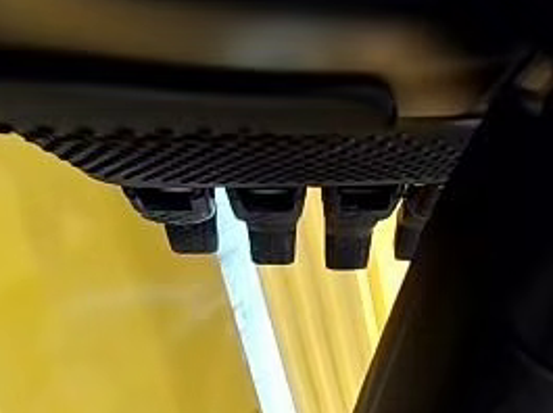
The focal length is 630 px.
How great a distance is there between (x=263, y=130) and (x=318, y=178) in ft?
0.04

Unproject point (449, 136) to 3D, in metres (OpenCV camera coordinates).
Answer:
(0.019, -0.008, 0.072)

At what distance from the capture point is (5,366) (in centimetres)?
47.3

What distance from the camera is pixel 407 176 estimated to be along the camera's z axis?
8.1cm

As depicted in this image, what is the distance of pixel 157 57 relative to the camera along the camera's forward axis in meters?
0.07

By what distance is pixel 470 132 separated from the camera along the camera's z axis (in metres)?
0.07

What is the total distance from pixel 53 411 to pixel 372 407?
484mm

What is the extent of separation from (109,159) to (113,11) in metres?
0.03

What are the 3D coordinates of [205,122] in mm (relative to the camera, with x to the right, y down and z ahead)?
(-8, -9, 76)

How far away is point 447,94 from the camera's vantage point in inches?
2.49

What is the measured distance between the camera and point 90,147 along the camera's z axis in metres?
0.09

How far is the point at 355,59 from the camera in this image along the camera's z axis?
0.06m

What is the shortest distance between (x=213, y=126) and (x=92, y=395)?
50.6cm

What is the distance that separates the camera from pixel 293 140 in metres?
0.08

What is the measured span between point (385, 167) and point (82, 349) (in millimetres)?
497

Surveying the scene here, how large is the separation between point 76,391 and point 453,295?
0.51 meters

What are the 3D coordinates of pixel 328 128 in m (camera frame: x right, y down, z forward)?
(0.006, -0.008, 0.071)

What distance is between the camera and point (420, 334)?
65 mm
